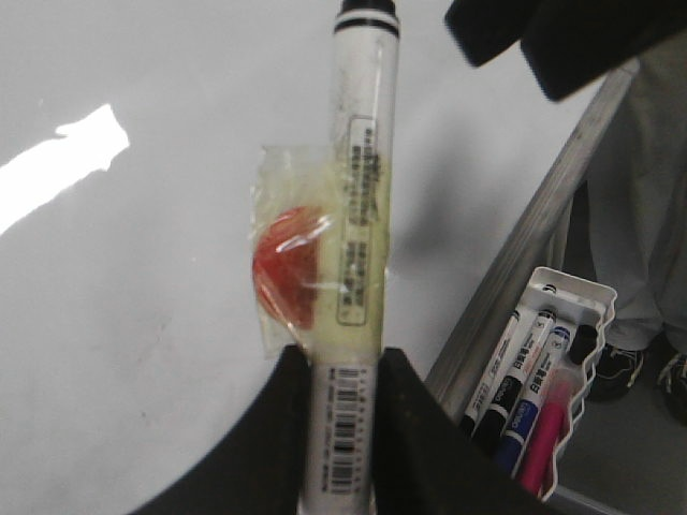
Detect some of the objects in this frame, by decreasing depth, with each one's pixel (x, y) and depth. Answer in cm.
red marker: [547, 429]; 39.6 cm
blue marker: [507, 456]; 38.7 cm

